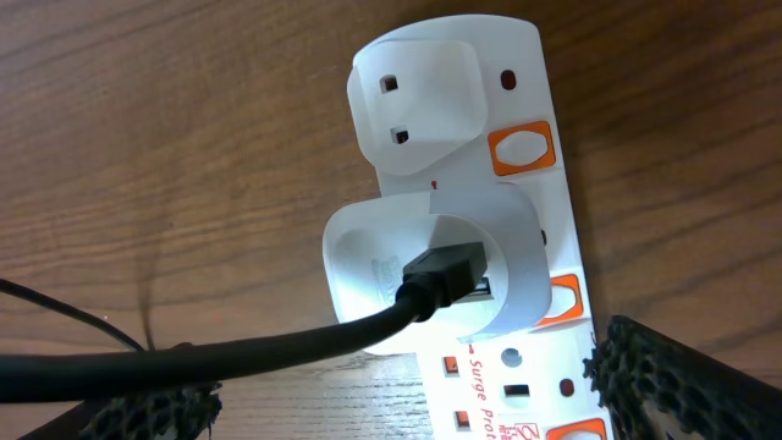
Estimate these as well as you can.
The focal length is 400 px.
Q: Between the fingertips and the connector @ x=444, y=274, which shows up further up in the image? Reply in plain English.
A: The connector @ x=444, y=274 is further up in the image.
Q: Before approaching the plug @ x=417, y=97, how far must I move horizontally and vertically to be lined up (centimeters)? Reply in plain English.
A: In the plane normal to the approach direction, the tool must move to align with the plug @ x=417, y=97 by 1.0 centimeters right and 5.2 centimeters up.
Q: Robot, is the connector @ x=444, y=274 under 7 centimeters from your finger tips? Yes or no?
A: Yes
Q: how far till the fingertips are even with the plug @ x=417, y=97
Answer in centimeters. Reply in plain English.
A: The plug @ x=417, y=97 lies ahead of the gripper tips, along the gripper axis, by 7.1 centimeters.
